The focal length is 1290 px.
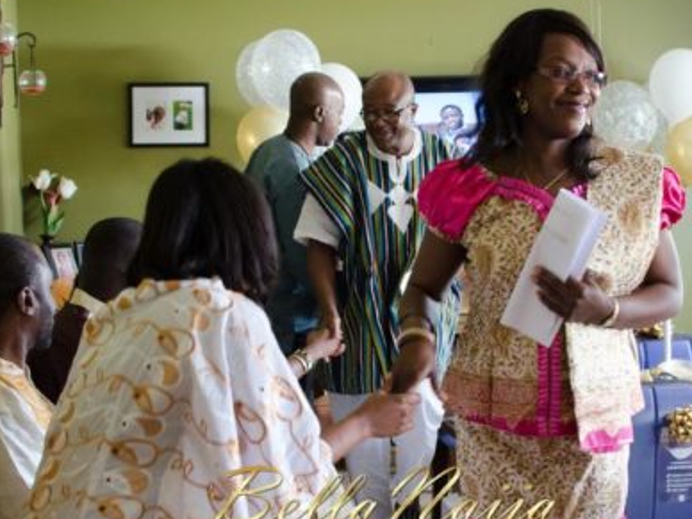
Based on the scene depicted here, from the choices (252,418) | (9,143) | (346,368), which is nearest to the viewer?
(252,418)

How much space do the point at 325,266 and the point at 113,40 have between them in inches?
139

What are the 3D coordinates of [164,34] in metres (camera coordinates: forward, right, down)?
(6.92, -0.96, -1.19)

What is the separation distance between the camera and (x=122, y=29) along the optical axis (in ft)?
22.7

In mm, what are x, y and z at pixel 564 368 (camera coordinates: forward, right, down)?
(2106, 358, 178)

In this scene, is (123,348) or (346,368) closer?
(123,348)

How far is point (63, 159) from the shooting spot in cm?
689

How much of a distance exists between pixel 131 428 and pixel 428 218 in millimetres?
774

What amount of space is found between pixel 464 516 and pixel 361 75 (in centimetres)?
496

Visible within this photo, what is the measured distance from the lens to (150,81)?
6.92 metres

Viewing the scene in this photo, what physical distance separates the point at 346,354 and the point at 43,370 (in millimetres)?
968

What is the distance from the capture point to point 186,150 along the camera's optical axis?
6.95 metres

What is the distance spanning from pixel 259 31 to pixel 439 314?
3.54m

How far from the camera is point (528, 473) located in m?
2.12

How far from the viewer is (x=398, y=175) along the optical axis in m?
3.75

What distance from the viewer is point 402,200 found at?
375 cm

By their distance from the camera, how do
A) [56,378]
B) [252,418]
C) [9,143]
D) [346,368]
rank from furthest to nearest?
[9,143] → [346,368] → [56,378] → [252,418]

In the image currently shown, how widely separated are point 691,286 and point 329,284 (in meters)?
3.92

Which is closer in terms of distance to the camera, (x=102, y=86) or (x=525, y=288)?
(x=525, y=288)

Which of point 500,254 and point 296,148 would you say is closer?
point 500,254

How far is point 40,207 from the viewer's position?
21.9 ft

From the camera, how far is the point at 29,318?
2.51 meters

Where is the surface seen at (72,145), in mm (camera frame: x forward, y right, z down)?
(6897, -1448, -604)
